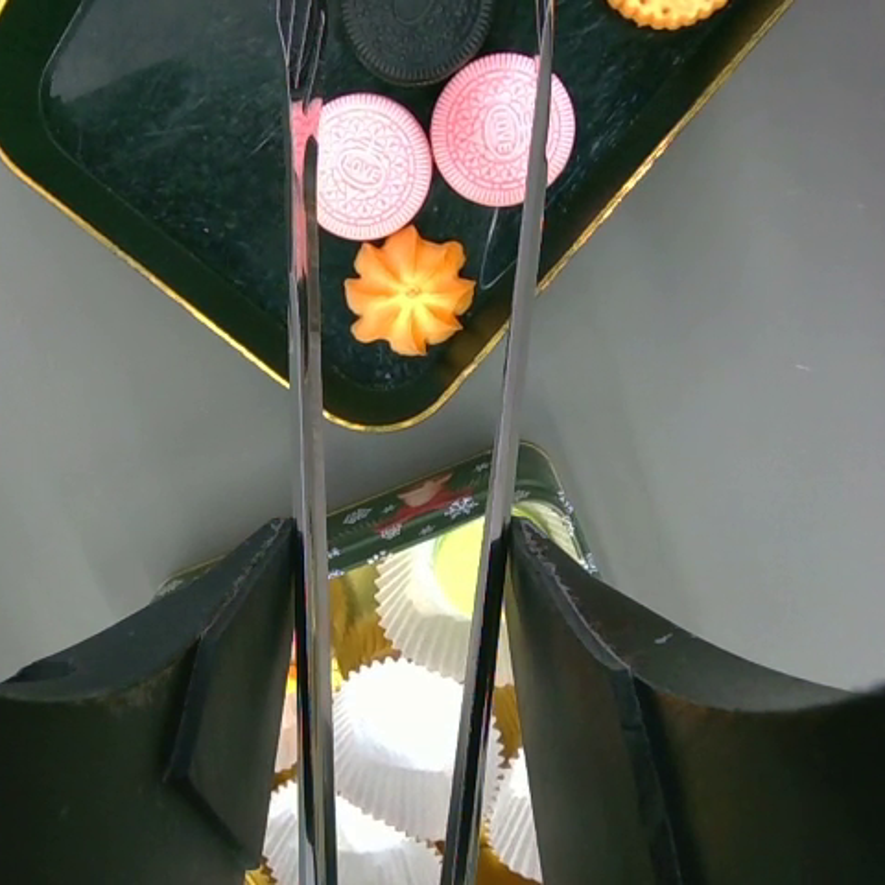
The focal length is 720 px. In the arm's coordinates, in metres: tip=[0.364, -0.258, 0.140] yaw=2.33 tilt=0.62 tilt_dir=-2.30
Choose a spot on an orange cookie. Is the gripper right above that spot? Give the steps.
Orange cookie: pixel (408, 295)
Going straight down, the gripper lands at: (419, 430)
Gap right in the image ≈ -0.004 m
Gap up in the image ≈ 0.044 m
Image right, in the arm's axes = (cos(yaw), sin(yaw)) = (cos(2.33), sin(2.33)) = (-0.688, 0.725)
Image up, in the arm's axes = (-sin(yaw), cos(yaw)) = (-0.725, -0.688)
Move = gap right × image right + gap up × image up = -0.004 × (-0.688, 0.725) + 0.044 × (-0.725, -0.688) = (-0.029, -0.033) m
New position = tip + move = (0.364, -0.258) + (-0.029, -0.033) = (0.335, -0.291) m
Distance to move = √((-0.029)² + (-0.033)²) = 0.044 m
Lined up (within 0.02 m)? 0.044 ≥ 0.02, so no
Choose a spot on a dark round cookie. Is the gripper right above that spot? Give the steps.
Dark round cookie: pixel (412, 41)
Going straight down, the gripper lands at: (419, 430)
Gap right in the image ≈ -0.002 m
Gap up in the image ≈ 0.119 m
Image right, in the arm's axes = (cos(yaw), sin(yaw)) = (cos(2.33), sin(2.33)) = (-0.688, 0.725)
Image up, in the arm's axes = (-sin(yaw), cos(yaw)) = (-0.725, -0.688)
Move = gap right × image right + gap up × image up = -0.002 × (-0.688, 0.725) + 0.119 × (-0.725, -0.688) = (-0.085, -0.083) m
New position = tip + move = (0.364, -0.258) + (-0.085, -0.083) = (0.279, -0.341) m
Distance to move = √((-0.085)² + (-0.083)²) = 0.119 m
Lined up (within 0.02 m)? 0.119 ≥ 0.02, so no
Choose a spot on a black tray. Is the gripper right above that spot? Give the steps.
Black tray: pixel (133, 109)
Going straight down, the gripper lands at: (419, 430)
Gap right in the image ≈ -0.096 m
Gap up in the image ≈ 0.105 m
Image right, in the arm's axes = (cos(yaw), sin(yaw)) = (cos(2.33), sin(2.33)) = (-0.688, 0.725)
Image up, in the arm's axes = (-sin(yaw), cos(yaw)) = (-0.725, -0.688)
Move = gap right × image right + gap up × image up = -0.096 × (-0.688, 0.725) + 0.105 × (-0.725, -0.688) = (-0.010, -0.142) m
New position = tip + move = (0.364, -0.258) + (-0.010, -0.142) = (0.354, -0.400) m
Distance to move = √((-0.010)² + (-0.142)²) = 0.142 m
Lined up (within 0.02 m)? 0.142 ≥ 0.02, so no
